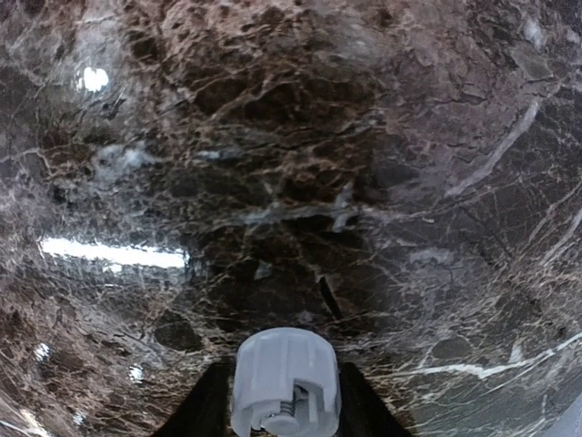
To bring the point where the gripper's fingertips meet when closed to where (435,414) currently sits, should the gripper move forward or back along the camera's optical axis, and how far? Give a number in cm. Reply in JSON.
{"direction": "forward", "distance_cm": 2.6}

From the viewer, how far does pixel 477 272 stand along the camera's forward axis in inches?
3.39

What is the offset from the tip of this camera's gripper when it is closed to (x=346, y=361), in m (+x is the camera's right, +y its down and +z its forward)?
(0.021, -0.004, 0.002)

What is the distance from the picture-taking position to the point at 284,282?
8.4 centimetres

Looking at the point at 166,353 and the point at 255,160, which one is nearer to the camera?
the point at 255,160

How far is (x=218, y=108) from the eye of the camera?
6.5cm

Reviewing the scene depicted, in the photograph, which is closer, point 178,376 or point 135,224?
point 135,224

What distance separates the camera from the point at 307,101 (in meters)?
0.066

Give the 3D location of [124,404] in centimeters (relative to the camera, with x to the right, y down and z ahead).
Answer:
(-7.0, 8.1, 10.8)

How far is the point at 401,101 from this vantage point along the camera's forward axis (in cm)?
6.6

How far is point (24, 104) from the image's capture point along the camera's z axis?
61 millimetres

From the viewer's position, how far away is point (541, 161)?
72 mm

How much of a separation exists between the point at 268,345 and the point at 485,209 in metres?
0.075

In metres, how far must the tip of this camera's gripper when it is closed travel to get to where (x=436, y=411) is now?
0.088

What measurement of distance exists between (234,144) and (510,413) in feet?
0.723

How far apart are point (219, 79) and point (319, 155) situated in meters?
0.028

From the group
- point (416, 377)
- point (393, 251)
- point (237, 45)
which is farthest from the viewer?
point (416, 377)

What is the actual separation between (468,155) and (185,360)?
10.7cm

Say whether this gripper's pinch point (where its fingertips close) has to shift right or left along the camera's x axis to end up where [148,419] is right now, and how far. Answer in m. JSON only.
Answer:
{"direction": "left", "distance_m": 0.032}

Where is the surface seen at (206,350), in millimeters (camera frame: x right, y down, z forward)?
(-25, 43, 94)

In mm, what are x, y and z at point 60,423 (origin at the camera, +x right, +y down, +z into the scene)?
(-129, 119, 122)

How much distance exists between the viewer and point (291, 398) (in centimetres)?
7.1

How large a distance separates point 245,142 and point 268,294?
0.137 ft

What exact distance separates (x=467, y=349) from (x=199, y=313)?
10.2 cm

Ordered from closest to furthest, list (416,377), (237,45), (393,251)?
(237,45) → (393,251) → (416,377)

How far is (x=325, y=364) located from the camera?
0.083 m

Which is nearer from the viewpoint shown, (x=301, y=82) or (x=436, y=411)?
(x=301, y=82)
